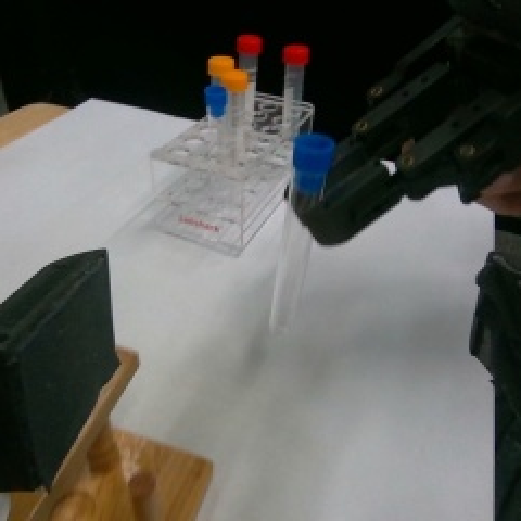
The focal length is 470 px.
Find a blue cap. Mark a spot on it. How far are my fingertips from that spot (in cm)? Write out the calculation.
Where the fingertips would meet: at (289, 292), depth ~ 11.4 cm
Blue cap: at (315, 146), depth ~ 18.3 cm
Ahead = object depth - fingertip depth = 18.3 - 11.4 = 6.9 cm
Right of the fingertips ~ 1.6 cm
Down from the fingertips ~ -5.2 cm
Total distance = sqrt(ahead**2 + right**2 + down**2) = sqrt(6.9**2 + 1.6**2 + (-5.2)**2) = 8.8 cm
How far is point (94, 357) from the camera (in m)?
0.086
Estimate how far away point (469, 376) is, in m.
0.297
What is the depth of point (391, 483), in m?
0.243
